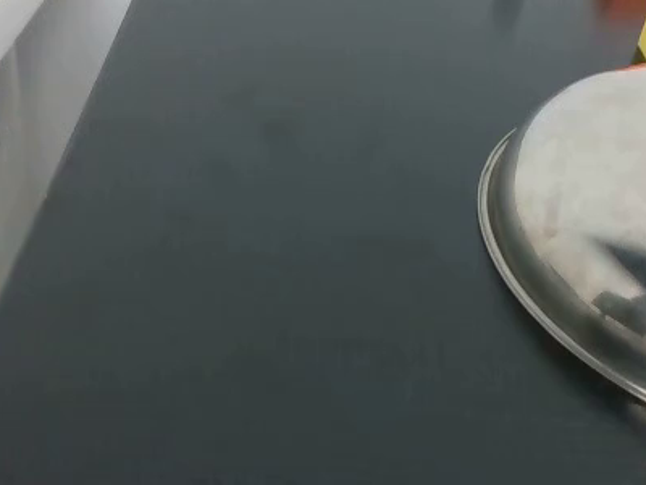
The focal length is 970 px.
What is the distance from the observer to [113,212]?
37.4 cm

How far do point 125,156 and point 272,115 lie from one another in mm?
71

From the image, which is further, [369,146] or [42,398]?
[369,146]

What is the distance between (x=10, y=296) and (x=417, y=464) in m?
0.15

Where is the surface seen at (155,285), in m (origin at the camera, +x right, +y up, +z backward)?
(-0.058, -0.015, -0.345)

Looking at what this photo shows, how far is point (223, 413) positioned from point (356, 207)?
119mm

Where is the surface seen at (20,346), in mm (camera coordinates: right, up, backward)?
(-96, -33, -317)

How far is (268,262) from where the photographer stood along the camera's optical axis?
360 mm

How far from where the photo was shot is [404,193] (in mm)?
403

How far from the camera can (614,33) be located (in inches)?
21.26

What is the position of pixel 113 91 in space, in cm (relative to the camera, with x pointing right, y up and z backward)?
(-9.2, 6.7, -44.1)

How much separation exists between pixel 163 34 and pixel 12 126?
0.23 meters

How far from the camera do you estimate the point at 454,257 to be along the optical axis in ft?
1.22

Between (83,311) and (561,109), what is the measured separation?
8.44 inches

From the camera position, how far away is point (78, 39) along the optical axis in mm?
669

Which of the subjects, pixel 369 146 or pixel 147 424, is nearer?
pixel 147 424

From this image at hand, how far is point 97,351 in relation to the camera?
0.32 m

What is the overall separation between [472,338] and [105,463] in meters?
0.13

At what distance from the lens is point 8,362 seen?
1.020 feet

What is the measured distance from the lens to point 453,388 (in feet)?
1.05

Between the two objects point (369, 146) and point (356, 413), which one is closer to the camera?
point (356, 413)
